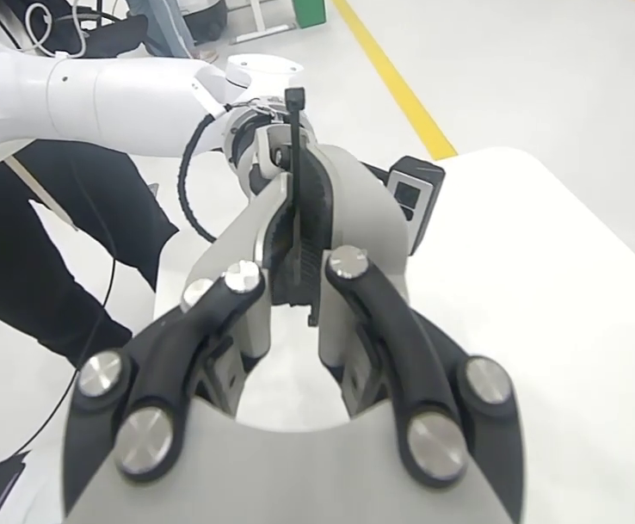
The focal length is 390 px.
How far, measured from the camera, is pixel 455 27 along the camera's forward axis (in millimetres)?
2129

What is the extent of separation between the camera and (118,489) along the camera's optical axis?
0.066 metres

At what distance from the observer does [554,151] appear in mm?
1506

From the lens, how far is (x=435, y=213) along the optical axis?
564 millimetres

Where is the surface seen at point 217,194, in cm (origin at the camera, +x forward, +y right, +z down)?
(165.8, -44.6, -31.0)

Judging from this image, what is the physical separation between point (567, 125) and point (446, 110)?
18.87 inches

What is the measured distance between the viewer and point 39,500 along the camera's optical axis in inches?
29.45

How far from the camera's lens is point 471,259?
51.9cm

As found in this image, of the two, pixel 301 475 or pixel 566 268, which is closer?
pixel 301 475

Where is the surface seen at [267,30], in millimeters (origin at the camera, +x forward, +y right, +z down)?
(2446, -362, -1674)

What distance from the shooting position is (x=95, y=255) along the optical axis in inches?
61.19

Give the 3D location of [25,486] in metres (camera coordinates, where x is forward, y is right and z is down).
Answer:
(0.767, -0.523, 0.382)

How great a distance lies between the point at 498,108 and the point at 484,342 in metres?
1.593

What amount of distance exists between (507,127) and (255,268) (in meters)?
1.833

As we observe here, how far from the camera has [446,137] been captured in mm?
1644

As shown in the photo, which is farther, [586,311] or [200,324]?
[586,311]

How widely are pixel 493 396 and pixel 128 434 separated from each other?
65 millimetres

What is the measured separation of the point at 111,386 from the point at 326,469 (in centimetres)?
4.2

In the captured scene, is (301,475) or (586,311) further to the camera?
(586,311)

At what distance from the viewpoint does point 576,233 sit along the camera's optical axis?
52.1 cm

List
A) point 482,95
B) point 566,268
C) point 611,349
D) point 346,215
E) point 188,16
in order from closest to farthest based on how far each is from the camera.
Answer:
point 346,215 → point 611,349 → point 566,268 → point 482,95 → point 188,16

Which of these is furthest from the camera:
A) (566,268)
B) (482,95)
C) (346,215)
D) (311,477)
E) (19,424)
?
(482,95)

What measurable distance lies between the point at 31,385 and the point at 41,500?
28.65 inches
